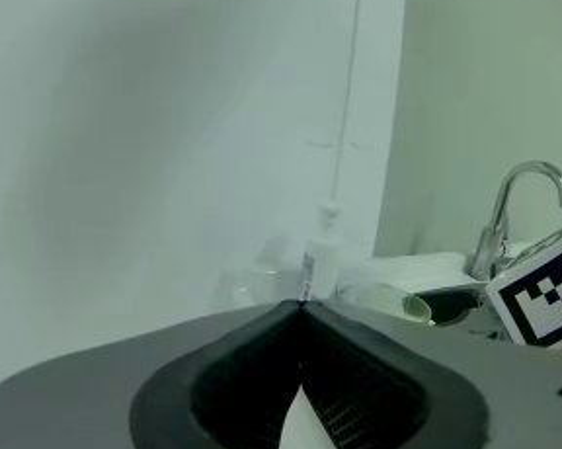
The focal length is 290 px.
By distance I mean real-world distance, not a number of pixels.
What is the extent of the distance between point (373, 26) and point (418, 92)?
260 millimetres

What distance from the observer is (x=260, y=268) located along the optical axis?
0.470 metres

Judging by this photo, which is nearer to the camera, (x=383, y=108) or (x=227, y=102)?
(x=227, y=102)

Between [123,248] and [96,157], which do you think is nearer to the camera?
[96,157]

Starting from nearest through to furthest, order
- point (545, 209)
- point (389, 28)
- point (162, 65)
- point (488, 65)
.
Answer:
point (162, 65), point (389, 28), point (488, 65), point (545, 209)

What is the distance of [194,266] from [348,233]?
0.822 feet

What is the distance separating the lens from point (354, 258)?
1.671 ft

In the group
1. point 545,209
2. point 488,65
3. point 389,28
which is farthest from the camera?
point 545,209

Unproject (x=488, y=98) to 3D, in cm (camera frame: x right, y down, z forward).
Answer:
(57.4, -32.3, 64.4)

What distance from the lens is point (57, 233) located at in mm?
380

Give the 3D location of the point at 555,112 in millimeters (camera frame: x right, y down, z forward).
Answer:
(973, -346, 741)

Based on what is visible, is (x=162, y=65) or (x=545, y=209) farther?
(x=545, y=209)

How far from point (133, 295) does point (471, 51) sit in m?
0.925

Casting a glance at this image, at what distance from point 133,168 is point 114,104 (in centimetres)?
9.2

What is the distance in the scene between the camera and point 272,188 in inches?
17.16

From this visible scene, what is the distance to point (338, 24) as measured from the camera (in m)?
0.380

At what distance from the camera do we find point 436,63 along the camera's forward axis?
57.7 centimetres

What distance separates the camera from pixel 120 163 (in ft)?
1.224

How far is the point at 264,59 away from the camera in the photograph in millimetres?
374

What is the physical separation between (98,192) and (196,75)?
0.213 metres

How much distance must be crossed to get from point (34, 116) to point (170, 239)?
26.1 centimetres

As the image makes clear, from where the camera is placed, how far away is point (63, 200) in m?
0.368

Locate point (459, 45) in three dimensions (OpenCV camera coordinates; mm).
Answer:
(460, -439, 580)
